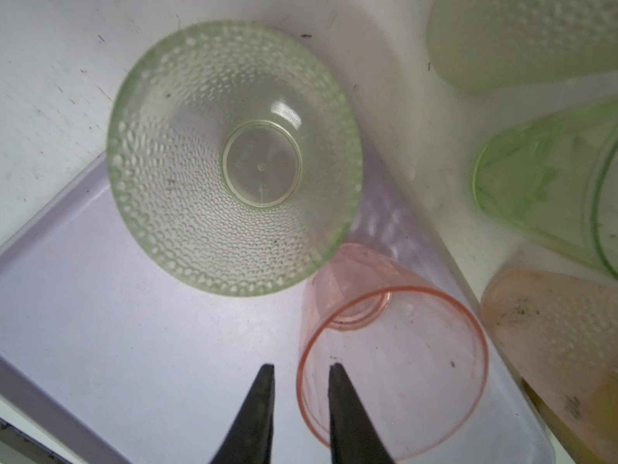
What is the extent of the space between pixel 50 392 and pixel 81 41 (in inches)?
8.14

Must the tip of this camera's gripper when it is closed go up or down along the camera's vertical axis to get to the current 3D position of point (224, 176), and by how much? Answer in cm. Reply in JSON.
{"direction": "up", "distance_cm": 7.7}

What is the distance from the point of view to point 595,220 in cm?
9.5

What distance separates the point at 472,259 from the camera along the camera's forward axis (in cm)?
18.2

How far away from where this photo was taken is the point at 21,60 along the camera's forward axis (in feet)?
0.423

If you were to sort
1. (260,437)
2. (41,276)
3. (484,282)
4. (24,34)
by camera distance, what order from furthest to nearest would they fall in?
(484,282)
(41,276)
(24,34)
(260,437)

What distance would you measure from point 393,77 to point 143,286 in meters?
0.191

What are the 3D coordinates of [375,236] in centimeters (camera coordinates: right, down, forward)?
(4.2, 0.3, 16.8)

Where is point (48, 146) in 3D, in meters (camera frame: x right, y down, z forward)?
(-0.144, -0.044, 0.140)

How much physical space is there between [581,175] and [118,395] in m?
0.275

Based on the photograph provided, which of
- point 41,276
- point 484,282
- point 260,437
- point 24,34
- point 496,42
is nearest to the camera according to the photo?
point 260,437

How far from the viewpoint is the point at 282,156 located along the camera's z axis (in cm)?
14.7

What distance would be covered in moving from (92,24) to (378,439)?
204 mm

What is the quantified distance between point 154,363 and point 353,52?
0.221 metres

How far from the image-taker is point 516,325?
15.4 cm

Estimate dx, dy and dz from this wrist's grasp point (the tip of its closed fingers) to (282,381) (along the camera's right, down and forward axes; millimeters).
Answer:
(-16, 51, 94)

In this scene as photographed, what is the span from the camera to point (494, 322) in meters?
0.172

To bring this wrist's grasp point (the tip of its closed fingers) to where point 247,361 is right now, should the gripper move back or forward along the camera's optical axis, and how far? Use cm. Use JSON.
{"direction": "forward", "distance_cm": 8.7}

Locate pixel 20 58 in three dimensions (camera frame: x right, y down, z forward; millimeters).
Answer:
(-148, -83, 128)

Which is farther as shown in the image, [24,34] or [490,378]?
[490,378]

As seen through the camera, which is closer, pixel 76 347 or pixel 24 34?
pixel 24 34

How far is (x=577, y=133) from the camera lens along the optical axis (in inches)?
4.02

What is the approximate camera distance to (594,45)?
79mm

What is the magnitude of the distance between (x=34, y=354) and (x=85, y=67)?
170 mm

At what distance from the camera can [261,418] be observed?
69 mm

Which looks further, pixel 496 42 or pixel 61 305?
pixel 61 305

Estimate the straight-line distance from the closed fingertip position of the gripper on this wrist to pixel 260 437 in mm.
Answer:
32
